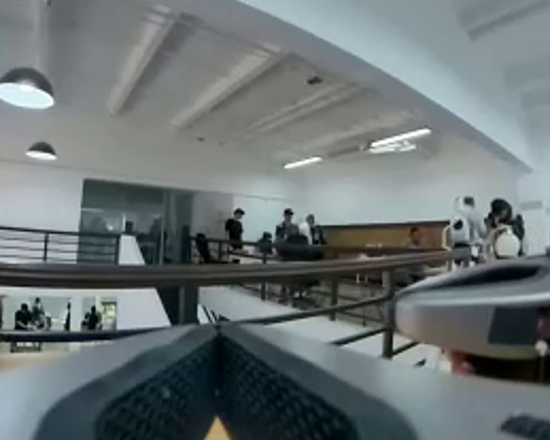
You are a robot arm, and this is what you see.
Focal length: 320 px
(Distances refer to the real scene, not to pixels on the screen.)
> I'm wondering how far the spot at pixel (x=94, y=69) is from the spot at pixel (x=94, y=141).
about 1.40 metres
> Depth to the spot at pixel (x=402, y=45), please.
about 1.71 metres
> Which of the spot at pixel (x=266, y=66) or the spot at pixel (x=94, y=141) is the shorter distance from the camera?
the spot at pixel (x=266, y=66)
> Not the pixel distance, the real one: how far is the spot at pixel (x=83, y=222) from the spot at pixel (x=402, y=45)?
about 4.62 metres
> Let me know the depth of the spot at pixel (x=493, y=88).
about 2.99 metres
> From the camera, how far is the spot at pixel (x=451, y=147)?
about 4.64 metres
